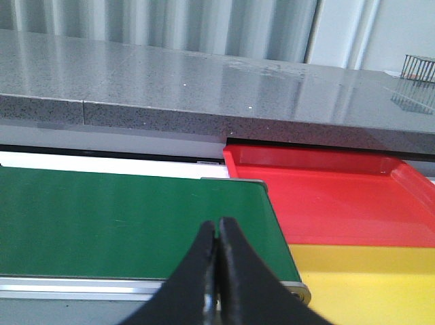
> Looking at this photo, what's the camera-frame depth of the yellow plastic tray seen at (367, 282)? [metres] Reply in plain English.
Relative to the camera, the yellow plastic tray seen at (367, 282) sits at a depth of 0.360 m.
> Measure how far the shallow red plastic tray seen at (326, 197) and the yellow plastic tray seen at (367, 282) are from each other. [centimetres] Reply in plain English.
Measured in 3D, the distance from the shallow red plastic tray seen at (326, 197) to the yellow plastic tray seen at (367, 282) is 16.6 cm.
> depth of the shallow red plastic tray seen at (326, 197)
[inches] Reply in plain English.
The shallow red plastic tray seen at (326, 197) lies at roughly 20.1 in from the camera.
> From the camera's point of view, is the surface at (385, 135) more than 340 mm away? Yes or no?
yes
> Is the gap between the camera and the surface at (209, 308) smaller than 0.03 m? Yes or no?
no
